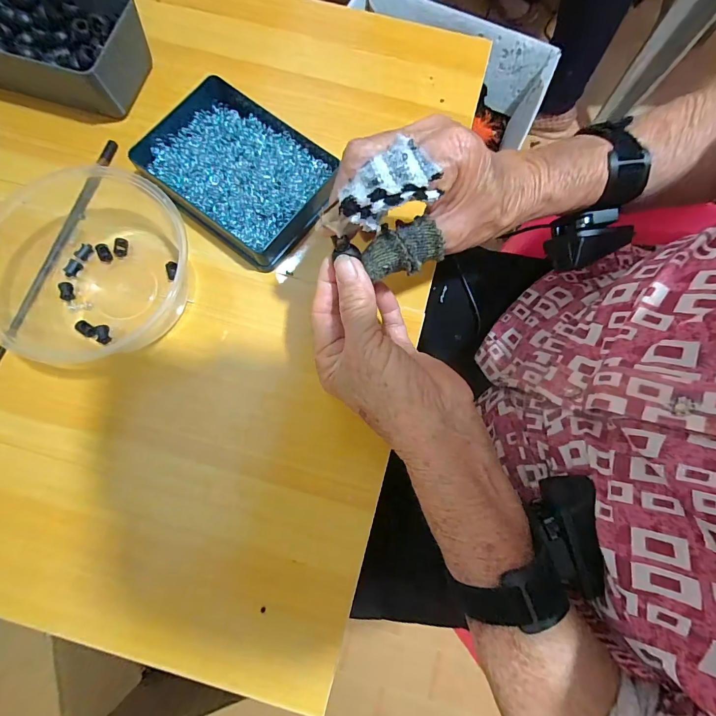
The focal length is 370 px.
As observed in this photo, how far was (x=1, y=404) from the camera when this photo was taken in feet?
0.945

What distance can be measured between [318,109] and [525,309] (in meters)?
0.272

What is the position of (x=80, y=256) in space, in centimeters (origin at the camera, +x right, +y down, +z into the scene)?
(-22.9, -8.4, 30.8)

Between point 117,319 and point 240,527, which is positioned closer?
point 240,527

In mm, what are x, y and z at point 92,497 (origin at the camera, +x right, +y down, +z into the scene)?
(-197, 104, 276)

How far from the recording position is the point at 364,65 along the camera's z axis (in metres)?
0.362

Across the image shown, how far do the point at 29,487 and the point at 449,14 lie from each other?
930mm

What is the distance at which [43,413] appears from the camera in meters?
0.289

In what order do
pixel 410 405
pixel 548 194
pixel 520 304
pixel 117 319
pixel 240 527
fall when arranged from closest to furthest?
pixel 410 405, pixel 548 194, pixel 240 527, pixel 117 319, pixel 520 304

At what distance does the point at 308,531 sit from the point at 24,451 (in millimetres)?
225

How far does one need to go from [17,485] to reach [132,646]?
14.5 centimetres

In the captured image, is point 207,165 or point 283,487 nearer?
point 283,487

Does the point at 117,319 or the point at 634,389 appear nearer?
the point at 634,389

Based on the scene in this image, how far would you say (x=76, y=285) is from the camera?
1.015ft

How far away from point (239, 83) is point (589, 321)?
0.379 meters

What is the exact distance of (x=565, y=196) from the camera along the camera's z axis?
0.249 meters

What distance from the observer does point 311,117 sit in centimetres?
35.2

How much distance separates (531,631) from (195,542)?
0.728ft

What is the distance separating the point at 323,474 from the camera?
0.925 feet

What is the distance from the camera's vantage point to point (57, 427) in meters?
0.287

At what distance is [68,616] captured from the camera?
257 millimetres

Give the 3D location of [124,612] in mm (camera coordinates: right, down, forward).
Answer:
(-160, 175, 256)

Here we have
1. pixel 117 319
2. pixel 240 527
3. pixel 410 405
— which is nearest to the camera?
pixel 410 405
